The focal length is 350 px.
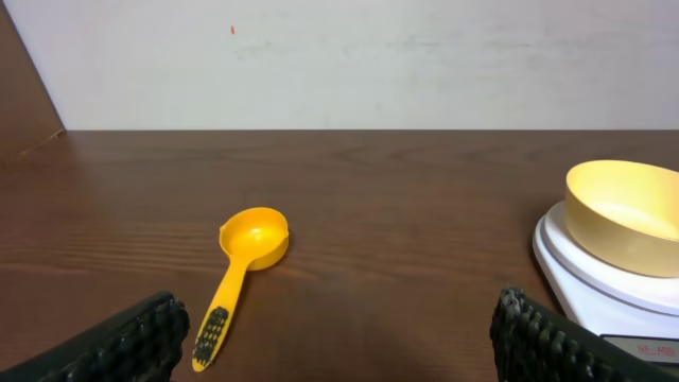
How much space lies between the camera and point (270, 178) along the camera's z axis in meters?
0.471

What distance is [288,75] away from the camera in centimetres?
56.0

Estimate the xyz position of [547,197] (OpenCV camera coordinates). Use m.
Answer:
(0.249, 0.008, 0.414)

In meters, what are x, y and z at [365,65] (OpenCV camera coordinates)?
(0.038, -0.201, 0.548)

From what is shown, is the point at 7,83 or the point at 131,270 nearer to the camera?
the point at 131,270

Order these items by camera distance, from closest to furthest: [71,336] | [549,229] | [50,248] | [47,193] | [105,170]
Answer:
[71,336], [549,229], [50,248], [47,193], [105,170]

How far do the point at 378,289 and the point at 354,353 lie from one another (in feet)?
0.212

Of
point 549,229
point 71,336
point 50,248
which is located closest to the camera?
point 71,336

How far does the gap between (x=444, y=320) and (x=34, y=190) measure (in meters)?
0.545

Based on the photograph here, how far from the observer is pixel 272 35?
52.8 cm

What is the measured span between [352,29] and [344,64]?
53mm

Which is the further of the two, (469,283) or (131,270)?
(131,270)

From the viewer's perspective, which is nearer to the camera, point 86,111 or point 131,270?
point 131,270

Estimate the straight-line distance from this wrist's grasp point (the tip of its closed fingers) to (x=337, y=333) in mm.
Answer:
188

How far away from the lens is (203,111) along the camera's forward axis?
1.958 feet

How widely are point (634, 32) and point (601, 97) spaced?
9.9 cm

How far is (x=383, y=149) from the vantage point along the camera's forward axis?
1.758 ft

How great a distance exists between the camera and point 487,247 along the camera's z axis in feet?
1.122

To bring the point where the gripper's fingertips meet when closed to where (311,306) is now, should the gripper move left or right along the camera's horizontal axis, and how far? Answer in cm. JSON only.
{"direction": "left", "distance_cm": 2.5}

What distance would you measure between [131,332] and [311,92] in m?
0.534

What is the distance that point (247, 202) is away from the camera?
425 mm

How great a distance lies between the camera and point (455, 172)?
47.0 cm

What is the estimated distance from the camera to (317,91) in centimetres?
57.2

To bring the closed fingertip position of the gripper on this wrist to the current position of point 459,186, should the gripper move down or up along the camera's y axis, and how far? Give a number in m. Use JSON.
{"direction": "up", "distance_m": 0.040}

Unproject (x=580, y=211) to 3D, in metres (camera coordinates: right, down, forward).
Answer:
(0.189, 0.016, 0.270)

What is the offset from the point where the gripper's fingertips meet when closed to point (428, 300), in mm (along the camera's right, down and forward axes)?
(74, 59, 195)

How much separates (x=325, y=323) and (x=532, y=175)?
0.348m
